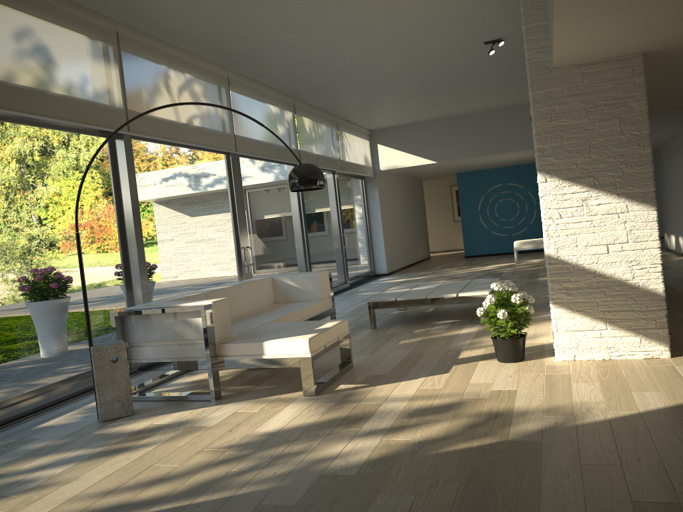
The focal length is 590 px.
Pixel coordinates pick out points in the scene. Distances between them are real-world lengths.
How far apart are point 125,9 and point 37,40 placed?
849mm

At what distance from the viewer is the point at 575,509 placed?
203cm

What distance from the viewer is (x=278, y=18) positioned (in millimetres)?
5456

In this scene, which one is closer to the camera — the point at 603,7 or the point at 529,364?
the point at 603,7

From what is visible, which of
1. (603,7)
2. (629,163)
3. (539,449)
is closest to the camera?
(539,449)

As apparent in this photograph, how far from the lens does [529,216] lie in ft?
48.0

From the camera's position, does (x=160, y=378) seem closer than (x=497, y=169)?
Yes

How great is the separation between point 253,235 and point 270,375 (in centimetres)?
303

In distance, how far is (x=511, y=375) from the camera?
3780mm

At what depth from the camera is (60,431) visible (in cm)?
363

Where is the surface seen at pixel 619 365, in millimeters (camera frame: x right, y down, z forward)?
(1764, 741, 3756)

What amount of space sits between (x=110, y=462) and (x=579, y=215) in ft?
10.4

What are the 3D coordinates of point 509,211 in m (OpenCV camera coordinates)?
(4.21, -0.92, 14.78)

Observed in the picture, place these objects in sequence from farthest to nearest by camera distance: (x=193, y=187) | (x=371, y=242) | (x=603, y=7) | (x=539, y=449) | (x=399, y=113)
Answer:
(x=371, y=242)
(x=399, y=113)
(x=193, y=187)
(x=603, y=7)
(x=539, y=449)

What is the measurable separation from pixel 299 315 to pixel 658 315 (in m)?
2.87

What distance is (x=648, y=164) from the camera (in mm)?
3749

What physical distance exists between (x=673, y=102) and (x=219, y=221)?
485 cm

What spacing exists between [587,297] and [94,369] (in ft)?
10.5

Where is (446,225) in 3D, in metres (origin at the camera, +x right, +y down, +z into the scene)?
(3.40, -0.74, 19.16)

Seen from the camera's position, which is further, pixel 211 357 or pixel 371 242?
pixel 371 242

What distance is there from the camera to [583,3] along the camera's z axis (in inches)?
107

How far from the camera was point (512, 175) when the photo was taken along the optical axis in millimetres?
14705

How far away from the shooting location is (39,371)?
13.9 ft
